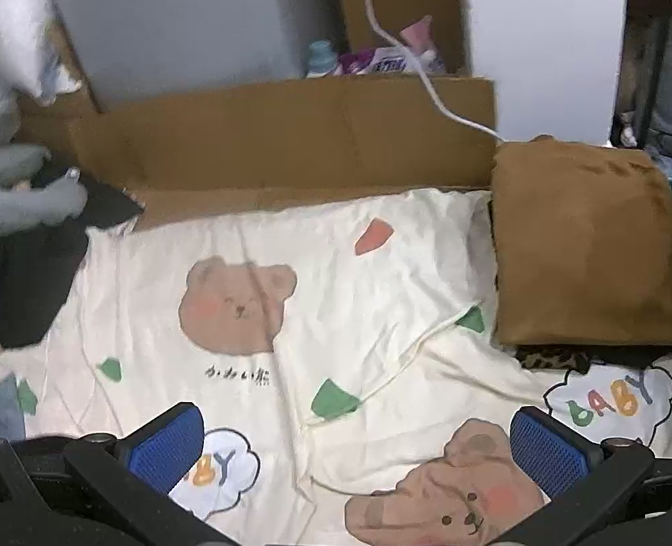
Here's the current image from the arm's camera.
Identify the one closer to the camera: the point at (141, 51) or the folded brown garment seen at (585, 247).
Should be the folded brown garment seen at (585, 247).
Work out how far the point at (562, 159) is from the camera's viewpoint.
Somewhere near 66.8 centimeters.
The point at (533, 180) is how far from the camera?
It's 64.6 centimeters away.
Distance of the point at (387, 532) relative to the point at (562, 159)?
Best guess: 55.5 centimeters.
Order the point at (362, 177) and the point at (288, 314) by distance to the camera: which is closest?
That's the point at (288, 314).
